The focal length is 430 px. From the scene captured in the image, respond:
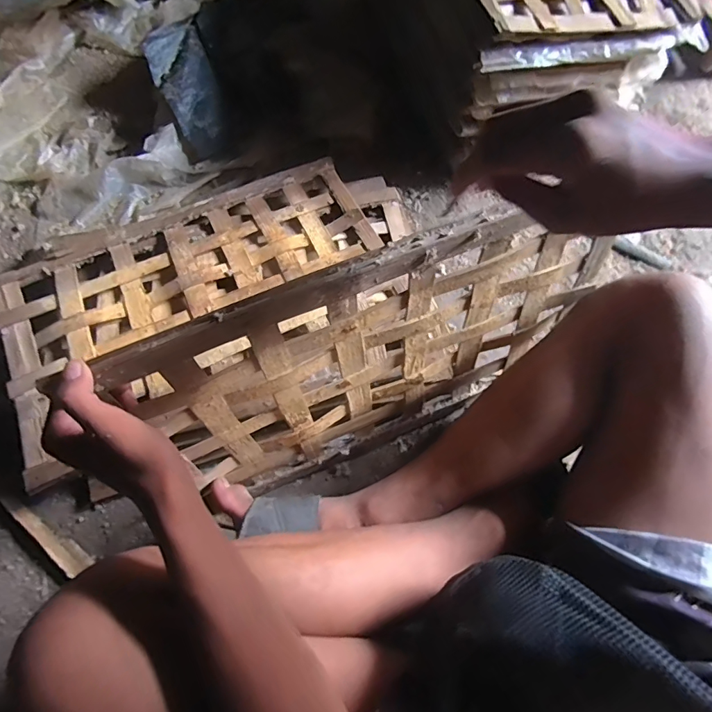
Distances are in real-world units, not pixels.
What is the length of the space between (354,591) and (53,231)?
2.450 ft

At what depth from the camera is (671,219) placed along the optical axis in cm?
25.3

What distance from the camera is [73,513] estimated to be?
558mm

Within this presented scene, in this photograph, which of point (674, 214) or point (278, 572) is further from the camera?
point (278, 572)

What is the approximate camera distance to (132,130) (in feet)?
2.833

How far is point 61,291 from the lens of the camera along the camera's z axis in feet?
1.997

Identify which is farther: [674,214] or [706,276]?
[706,276]

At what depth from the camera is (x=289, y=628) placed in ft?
1.042

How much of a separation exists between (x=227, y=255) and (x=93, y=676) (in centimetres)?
50.6

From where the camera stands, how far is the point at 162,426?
0.391 metres

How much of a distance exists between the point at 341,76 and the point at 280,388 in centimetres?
72.8

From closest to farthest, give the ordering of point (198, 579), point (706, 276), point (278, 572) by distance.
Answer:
point (198, 579)
point (278, 572)
point (706, 276)

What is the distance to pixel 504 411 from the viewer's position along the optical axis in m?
0.467

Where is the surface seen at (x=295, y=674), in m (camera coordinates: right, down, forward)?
(-0.042, 0.220, 0.299)

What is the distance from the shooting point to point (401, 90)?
2.741ft

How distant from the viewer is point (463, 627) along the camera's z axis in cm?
34.1

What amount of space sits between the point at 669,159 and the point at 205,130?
2.576ft

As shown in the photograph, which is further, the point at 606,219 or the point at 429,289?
the point at 429,289

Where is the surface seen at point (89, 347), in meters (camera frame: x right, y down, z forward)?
(-0.355, -0.012, 0.576)

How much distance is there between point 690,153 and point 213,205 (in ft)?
1.999

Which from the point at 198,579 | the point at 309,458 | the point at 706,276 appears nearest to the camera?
the point at 198,579

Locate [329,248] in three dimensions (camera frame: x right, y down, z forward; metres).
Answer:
(-0.040, -0.161, 0.648)

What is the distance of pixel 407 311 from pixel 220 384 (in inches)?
7.28
